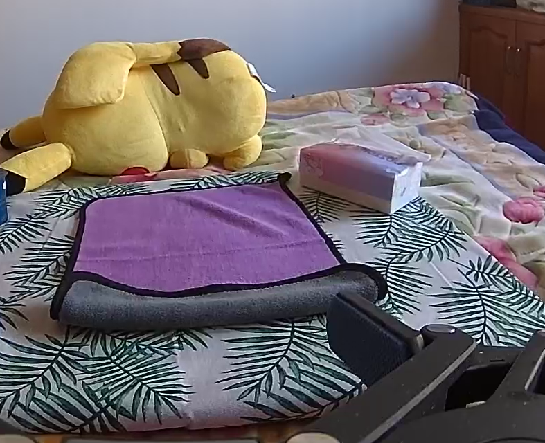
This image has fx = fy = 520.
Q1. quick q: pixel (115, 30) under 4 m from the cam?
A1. yes

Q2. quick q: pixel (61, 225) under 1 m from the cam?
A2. yes

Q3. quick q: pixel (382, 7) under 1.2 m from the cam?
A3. no

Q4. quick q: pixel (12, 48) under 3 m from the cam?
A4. yes

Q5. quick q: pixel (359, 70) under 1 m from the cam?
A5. no

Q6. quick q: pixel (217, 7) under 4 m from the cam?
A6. yes

